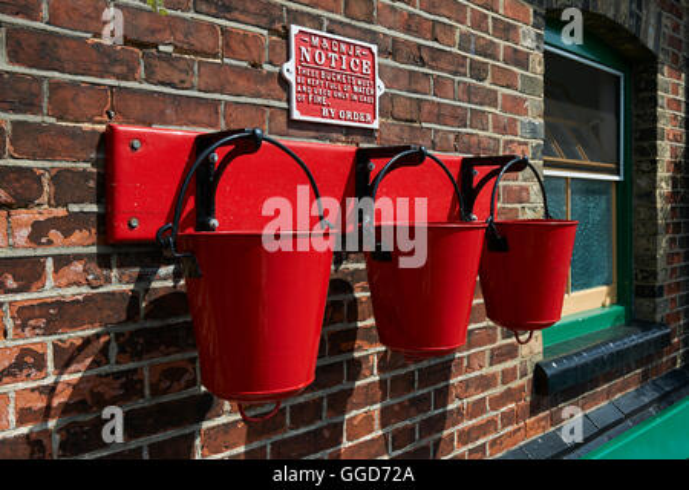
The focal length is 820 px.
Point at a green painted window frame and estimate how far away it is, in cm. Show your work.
Position in the image: (623, 199)
Edges: (599, 40), (605, 328)
Apparent span = √((605 − 599)² + (328 − 40)²) = 288 px
Actual span ≈ 100.1 cm
Distance from the camera = focal length × actual span / apparent span = 820 × 100.1 / 288 = 285.0 cm
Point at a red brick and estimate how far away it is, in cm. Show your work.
Position in the image: (72, 54)
Edges: (6, 43), (140, 68)
Apparent span = √((140 − 6)² + (68 − 43)²) = 136 px
Actual span ≈ 23.1 cm
Distance from the camera = focal length × actual span / apparent span = 820 × 23.1 / 136 = 139.3 cm
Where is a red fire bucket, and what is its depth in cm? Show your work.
Position in the image: (253, 293)
Edges: (225, 137), (271, 415)
Apparent span = √((271 − 225)² + (415 − 137)²) = 282 px
Actual span ≈ 45.2 cm
Distance from the camera = focal length × actual span / apparent span = 820 × 45.2 / 282 = 131.4 cm
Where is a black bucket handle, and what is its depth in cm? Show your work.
Position in the image: (256, 140)
Edges: (156, 231), (288, 149)
Apparent span = √((288 − 156)² + (231 − 149)²) = 155 px
Actual span ≈ 26.8 cm
Distance from the camera = focal length × actual span / apparent span = 820 × 26.8 / 155 = 141.8 cm
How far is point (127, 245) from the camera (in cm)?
146.0
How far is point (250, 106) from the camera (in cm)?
161.2
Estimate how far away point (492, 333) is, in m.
2.143
